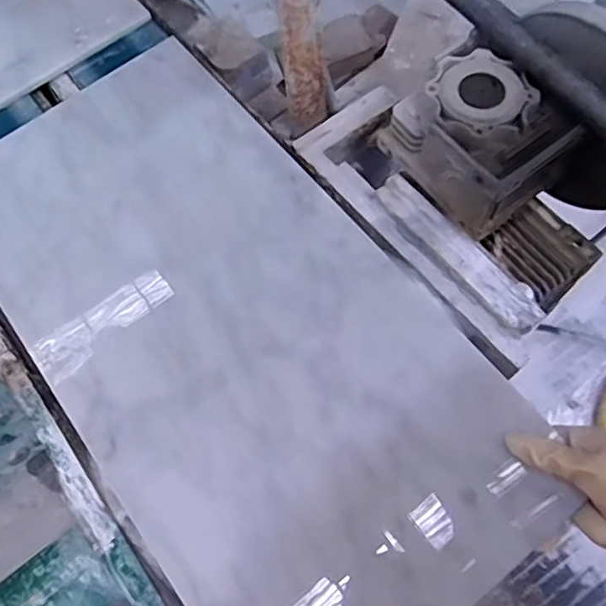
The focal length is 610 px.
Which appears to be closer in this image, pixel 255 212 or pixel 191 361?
pixel 191 361

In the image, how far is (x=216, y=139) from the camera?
23.72 inches

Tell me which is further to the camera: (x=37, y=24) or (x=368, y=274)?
(x=37, y=24)

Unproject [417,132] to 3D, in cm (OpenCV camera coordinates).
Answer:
(10.4, -15.6, 55.8)

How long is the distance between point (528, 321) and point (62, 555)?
19.08 inches

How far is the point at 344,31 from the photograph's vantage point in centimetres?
83.3

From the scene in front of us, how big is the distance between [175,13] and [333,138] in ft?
1.32

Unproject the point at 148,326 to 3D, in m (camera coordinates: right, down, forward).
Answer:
(-0.137, 0.021, 0.532)

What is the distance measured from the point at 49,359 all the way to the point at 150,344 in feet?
0.30

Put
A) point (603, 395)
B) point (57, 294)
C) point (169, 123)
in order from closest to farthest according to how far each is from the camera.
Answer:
1. point (57, 294)
2. point (169, 123)
3. point (603, 395)

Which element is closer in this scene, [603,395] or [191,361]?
[191,361]

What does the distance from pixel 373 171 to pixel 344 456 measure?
375mm

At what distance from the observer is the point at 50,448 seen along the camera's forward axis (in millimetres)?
541

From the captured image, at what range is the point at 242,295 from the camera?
1.758 feet

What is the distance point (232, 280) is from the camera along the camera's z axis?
54.3cm

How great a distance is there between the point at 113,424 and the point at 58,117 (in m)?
0.34

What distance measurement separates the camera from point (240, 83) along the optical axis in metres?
0.79

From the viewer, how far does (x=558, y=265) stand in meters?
0.62

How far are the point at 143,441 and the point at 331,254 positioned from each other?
227mm

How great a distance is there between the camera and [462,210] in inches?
21.91

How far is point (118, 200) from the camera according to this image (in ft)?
1.91

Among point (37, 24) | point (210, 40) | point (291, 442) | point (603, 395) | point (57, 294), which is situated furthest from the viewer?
point (603, 395)

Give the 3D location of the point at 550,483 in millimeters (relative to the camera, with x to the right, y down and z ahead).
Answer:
(186, 137, 465)
